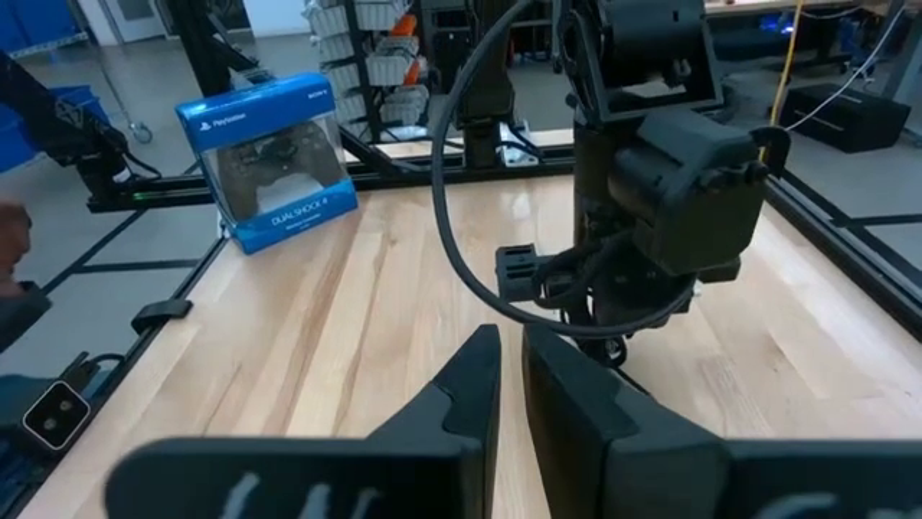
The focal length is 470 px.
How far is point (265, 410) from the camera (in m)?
0.394
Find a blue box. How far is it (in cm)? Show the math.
Pixel: (261, 129)
Edges: (249, 89), (307, 229)
Size in pixels = √((307 - 249)² + (229 - 89)²) = 152 px
Actual size ≈ 18.5 cm
Distance from the camera = focal length × actual size / size in pixels = 470 × 18.5 / 152 = 57.2 cm
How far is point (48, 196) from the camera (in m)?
2.945
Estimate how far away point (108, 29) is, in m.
5.029
